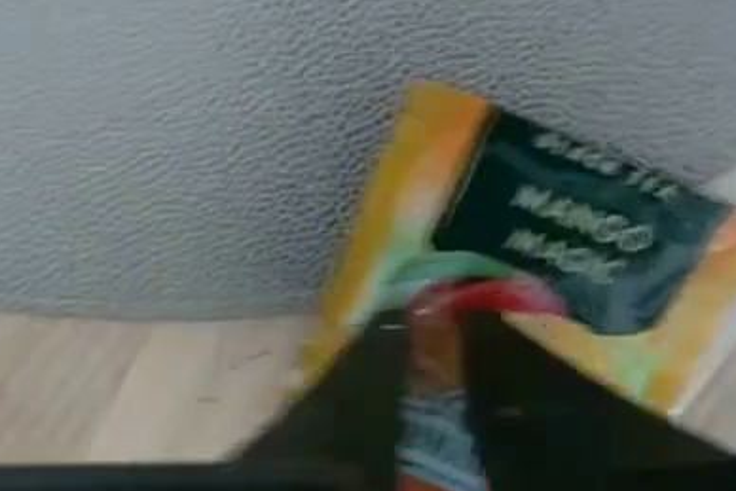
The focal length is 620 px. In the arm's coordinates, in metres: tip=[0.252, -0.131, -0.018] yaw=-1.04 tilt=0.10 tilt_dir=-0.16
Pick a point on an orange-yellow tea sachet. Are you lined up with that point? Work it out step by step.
Orange-yellow tea sachet: at (573, 230)
Where the gripper would land: (426, 323)
Offset right in the image ≈ 0.018 m
Offset up in the image ≈ 0.022 m
Image right, in the arm's axes = (cos(yaw), sin(yaw)) = (cos(-1.04), sin(-1.04)) = (0.506, -0.862)
Image up, in the arm's axes = (-sin(yaw), cos(yaw)) = (0.862, 0.506)
Move = offset right · image right + offset up · image up = 0.018 · (0.506, -0.862) + 0.022 · (0.862, 0.506) = (0.028, -0.004) m
Target = tip + move = (0.252, -0.131) + (0.028, -0.004) = (0.280, -0.135) m
Length of the move = √(0.028² + (-0.004)²) = 0.028 m
Lined up (within 0.02 m)? 0.028 ≥ 0.02, so no
